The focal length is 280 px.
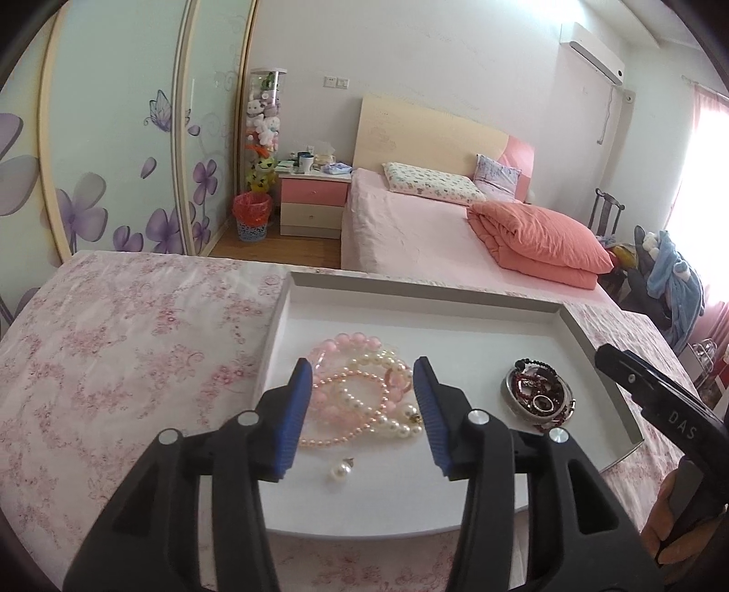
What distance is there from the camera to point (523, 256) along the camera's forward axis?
1038 millimetres

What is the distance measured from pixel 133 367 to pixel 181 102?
1.34 metres

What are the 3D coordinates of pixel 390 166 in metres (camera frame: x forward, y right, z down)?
(1.736, 0.185, -0.877)

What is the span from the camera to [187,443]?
0.211 feet

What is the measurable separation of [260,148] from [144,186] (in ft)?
3.27

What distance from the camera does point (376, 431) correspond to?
6.83 inches

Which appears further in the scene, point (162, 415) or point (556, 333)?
point (556, 333)

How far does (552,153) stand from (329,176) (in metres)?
2.04

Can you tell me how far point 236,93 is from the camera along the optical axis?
1.43 meters

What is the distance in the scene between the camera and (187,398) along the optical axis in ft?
0.54

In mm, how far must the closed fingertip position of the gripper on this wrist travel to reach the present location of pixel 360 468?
77

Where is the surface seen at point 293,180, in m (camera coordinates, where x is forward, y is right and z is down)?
(1.661, -0.452, -0.758)

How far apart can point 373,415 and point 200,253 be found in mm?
1687

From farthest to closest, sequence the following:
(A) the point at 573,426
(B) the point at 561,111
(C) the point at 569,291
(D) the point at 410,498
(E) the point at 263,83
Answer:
(B) the point at 561,111
(E) the point at 263,83
(C) the point at 569,291
(A) the point at 573,426
(D) the point at 410,498

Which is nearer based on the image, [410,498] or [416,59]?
[410,498]

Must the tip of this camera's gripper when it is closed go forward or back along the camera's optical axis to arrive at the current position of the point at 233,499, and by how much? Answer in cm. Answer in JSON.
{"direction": "back", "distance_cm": 8.5}

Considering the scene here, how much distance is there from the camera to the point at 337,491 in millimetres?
139

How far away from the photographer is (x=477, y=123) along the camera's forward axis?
1.73m

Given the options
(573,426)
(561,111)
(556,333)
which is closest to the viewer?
(573,426)

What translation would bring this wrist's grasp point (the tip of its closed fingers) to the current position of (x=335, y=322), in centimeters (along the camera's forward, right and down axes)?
(12.2, -2.5, -1.2)

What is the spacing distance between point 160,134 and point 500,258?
5.287 ft

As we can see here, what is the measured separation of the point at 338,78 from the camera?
5.031ft

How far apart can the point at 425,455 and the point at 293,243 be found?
181.2 centimetres

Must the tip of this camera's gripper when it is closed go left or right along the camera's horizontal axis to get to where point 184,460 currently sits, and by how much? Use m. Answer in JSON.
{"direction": "left", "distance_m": 0.050}

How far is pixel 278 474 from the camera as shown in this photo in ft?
0.20

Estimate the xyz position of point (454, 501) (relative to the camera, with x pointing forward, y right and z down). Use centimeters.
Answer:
(13.9, 5.9, 13.2)

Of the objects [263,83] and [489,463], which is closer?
[489,463]
